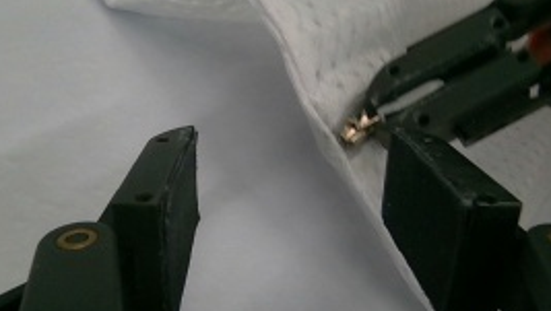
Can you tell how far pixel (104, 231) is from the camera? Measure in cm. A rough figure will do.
I'd say 7 centimeters.
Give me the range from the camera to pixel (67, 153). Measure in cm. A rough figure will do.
Looks like 13 centimeters.
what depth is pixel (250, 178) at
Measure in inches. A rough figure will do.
About 6 inches from the camera.
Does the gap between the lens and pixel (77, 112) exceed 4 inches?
Yes
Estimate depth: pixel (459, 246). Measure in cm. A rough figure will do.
7 centimeters, roughly.
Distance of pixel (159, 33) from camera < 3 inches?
No
